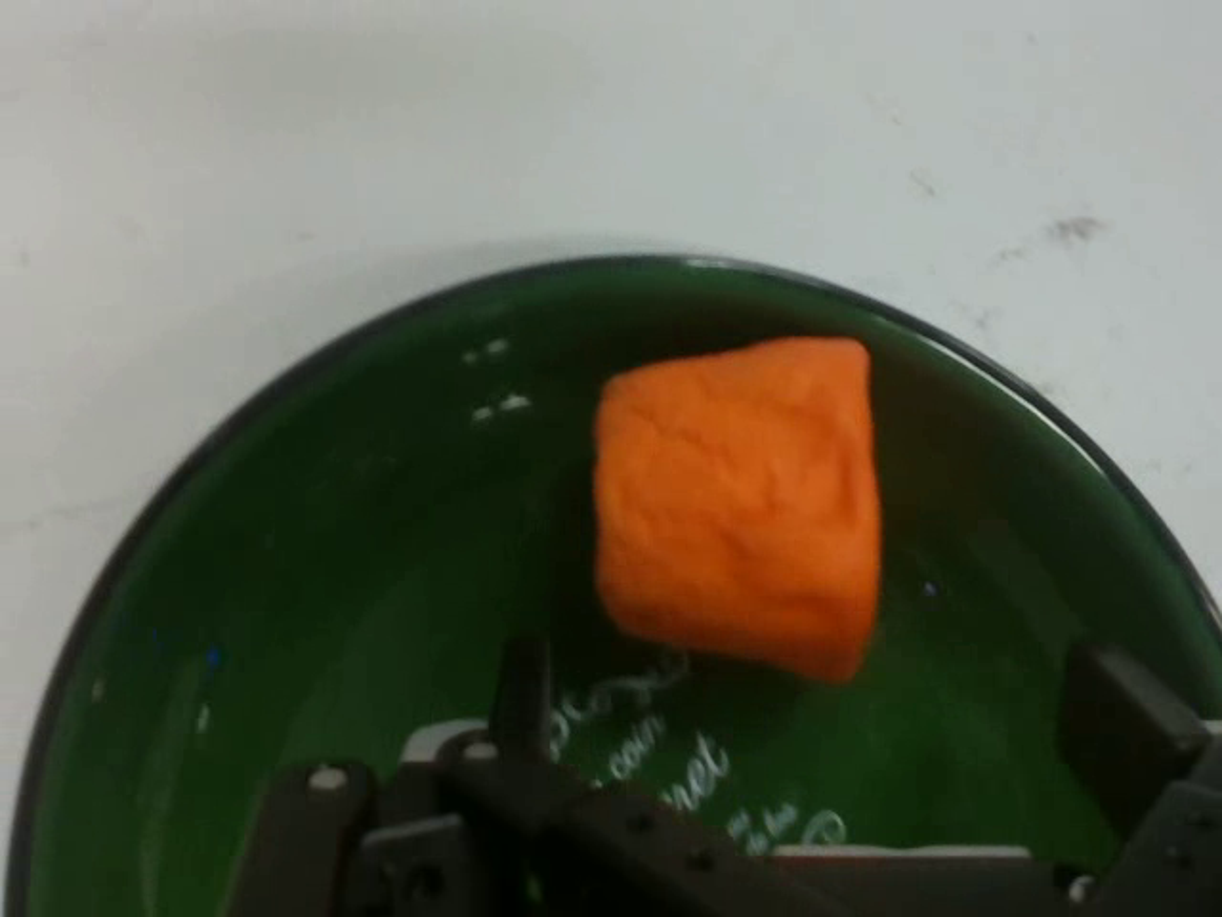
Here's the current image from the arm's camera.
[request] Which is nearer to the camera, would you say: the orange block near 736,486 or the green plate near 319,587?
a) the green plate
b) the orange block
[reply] b) the orange block
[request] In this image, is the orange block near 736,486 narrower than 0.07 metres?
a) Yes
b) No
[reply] a) Yes
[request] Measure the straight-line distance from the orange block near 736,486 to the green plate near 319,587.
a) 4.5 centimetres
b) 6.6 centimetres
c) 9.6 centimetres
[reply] c) 9.6 centimetres
